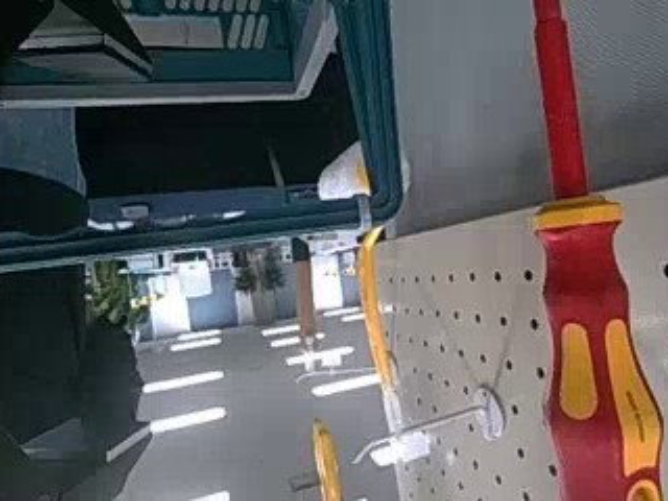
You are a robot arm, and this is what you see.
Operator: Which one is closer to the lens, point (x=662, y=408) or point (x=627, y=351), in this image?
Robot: point (x=627, y=351)
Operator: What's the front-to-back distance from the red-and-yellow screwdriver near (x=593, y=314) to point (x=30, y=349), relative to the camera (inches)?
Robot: ~27.3 inches
